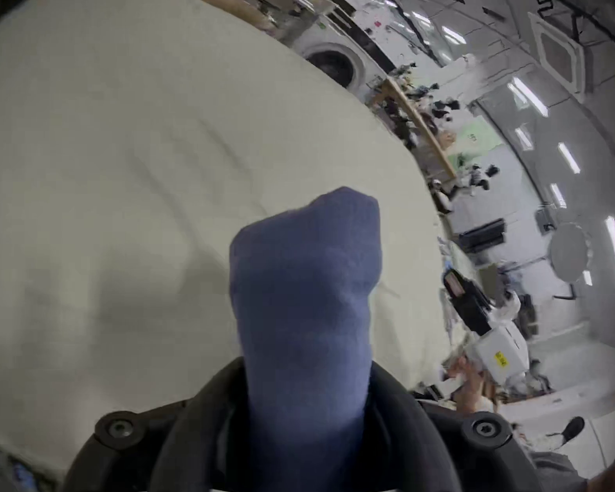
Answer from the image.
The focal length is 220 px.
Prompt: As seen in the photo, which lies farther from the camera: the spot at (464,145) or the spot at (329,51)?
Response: The spot at (464,145) lies farther out.

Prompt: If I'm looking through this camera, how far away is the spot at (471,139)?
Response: I'd estimate 3.84 m.

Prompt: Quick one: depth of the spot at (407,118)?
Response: About 3.79 m from the camera.

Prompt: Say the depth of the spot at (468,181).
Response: About 3.29 m from the camera.

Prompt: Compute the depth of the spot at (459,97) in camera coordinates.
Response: 4.54 m or so.

